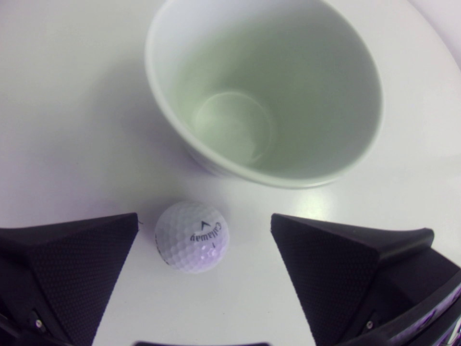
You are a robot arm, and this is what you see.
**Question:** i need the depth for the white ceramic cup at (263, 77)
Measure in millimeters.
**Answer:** 124 millimeters.

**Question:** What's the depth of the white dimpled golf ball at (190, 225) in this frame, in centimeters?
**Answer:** 10.7 centimeters.

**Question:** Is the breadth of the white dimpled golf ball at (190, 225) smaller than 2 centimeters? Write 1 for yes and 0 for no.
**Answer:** 0

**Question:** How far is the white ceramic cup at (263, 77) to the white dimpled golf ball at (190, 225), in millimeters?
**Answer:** 95 millimeters.

